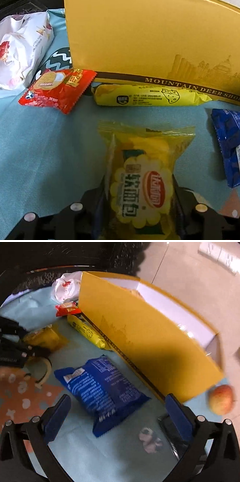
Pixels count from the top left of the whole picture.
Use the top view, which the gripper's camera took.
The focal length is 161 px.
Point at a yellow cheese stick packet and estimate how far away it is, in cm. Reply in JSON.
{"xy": [150, 96], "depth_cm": 15.5}
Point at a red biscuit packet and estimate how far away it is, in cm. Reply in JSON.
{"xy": [58, 89], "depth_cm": 14.3}
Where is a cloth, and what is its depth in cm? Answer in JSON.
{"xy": [228, 204], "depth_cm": 11.9}
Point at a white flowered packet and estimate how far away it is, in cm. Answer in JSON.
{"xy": [12, 49], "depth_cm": 14.6}
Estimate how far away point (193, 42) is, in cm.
12.8
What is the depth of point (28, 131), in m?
0.137
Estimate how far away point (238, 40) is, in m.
0.114
